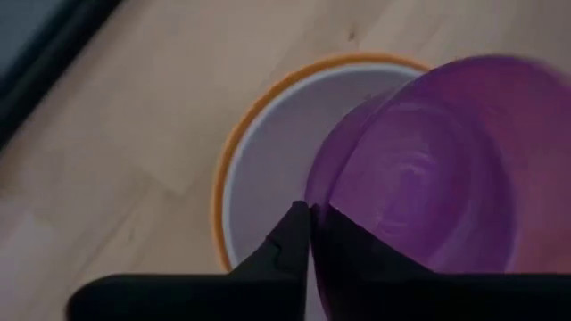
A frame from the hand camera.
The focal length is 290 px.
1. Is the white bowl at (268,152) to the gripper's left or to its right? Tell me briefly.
Should be left.
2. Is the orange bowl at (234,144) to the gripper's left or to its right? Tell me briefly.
Should be left.
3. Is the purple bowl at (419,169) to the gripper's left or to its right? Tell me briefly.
Should be right.
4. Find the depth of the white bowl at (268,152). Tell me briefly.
It's roughly 161 mm from the lens.
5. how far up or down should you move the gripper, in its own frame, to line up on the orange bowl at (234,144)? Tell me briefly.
13 mm up in the tool frame.
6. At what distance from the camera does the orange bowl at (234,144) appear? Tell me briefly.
That's 153 mm.
